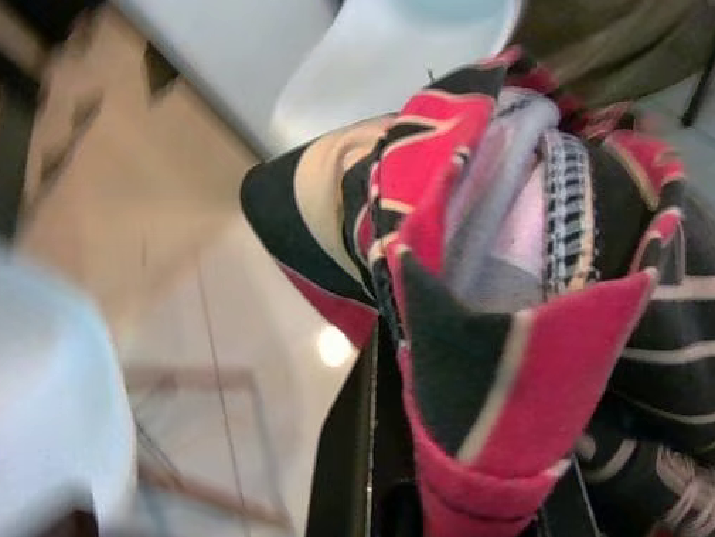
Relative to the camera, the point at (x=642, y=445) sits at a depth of 93mm.
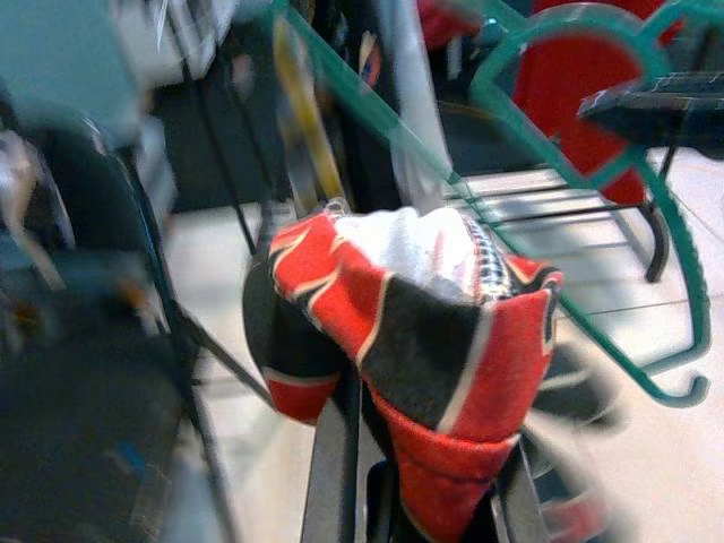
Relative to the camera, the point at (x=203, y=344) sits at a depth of 804mm.
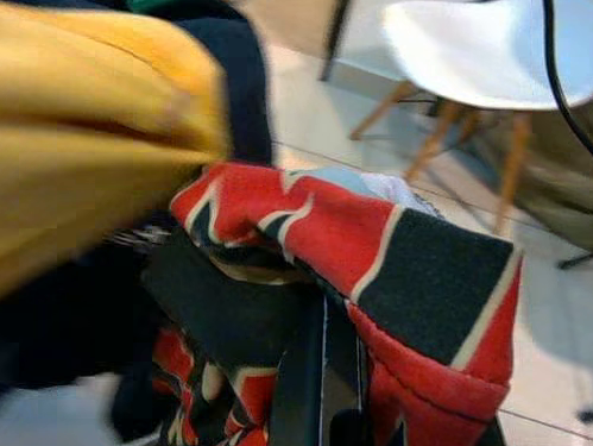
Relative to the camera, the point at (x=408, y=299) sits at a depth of 65mm.
